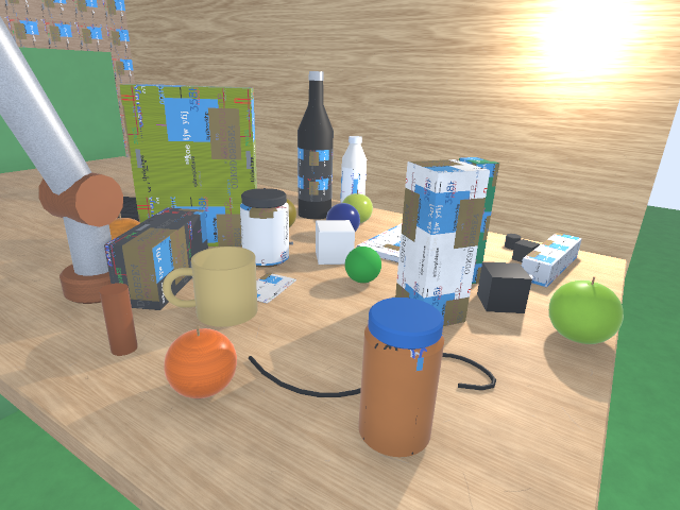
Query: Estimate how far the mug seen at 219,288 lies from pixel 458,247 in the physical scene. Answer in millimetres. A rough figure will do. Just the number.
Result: 294
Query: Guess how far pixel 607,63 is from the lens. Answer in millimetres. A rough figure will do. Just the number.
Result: 825
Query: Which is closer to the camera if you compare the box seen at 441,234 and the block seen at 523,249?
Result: box
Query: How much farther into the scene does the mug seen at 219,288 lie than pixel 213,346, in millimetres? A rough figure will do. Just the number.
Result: 121
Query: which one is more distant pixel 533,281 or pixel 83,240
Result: pixel 533,281
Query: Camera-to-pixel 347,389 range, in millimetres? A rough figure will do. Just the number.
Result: 459
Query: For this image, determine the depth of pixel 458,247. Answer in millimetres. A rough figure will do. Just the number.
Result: 540
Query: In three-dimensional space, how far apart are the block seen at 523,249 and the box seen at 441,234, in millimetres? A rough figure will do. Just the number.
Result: 330
